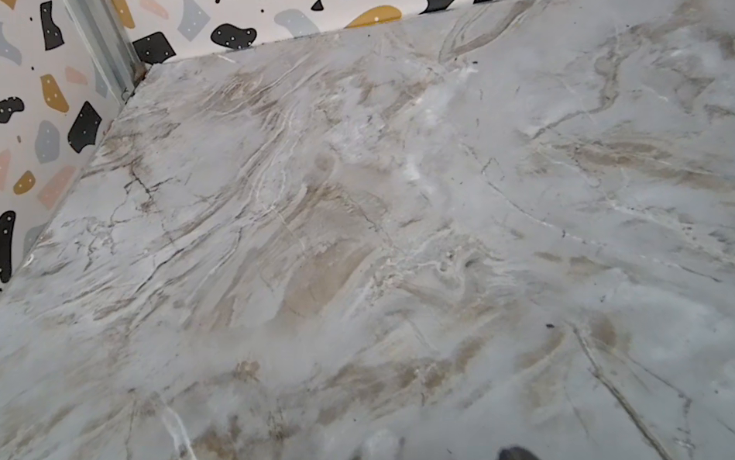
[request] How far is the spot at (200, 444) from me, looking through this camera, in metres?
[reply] 0.223 metres or so.
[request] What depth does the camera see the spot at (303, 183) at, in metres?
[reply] The depth is 0.325 metres.
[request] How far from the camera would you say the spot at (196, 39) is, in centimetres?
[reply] The spot at (196, 39) sits about 49.9 centimetres away.
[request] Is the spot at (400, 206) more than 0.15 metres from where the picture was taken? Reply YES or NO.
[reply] YES
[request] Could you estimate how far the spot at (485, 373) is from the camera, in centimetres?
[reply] It's roughly 23.1 centimetres from the lens.
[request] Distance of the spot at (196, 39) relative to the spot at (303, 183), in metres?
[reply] Approximately 0.269 metres.
